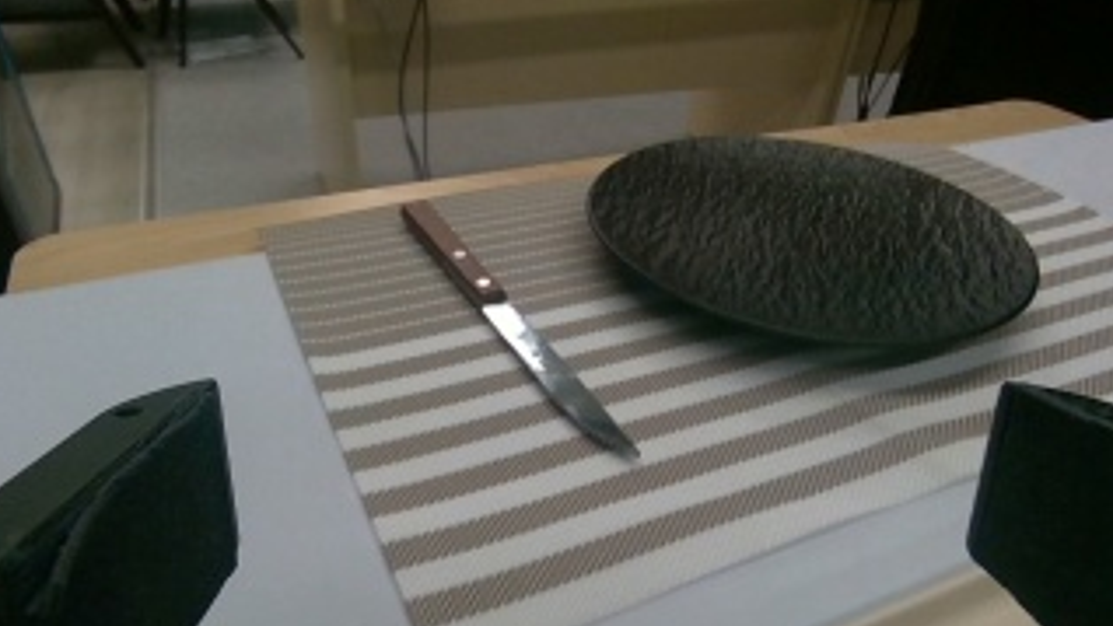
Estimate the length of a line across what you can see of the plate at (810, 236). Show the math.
Real size ~ 20.2 cm
Edges: (590, 217), (1038, 267)
Apparent size = sqrt((1038 - 590)**2 + (267 - 217)**2) = 451 px
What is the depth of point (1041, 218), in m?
0.43
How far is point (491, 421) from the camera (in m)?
0.28
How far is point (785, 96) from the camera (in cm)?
185.2
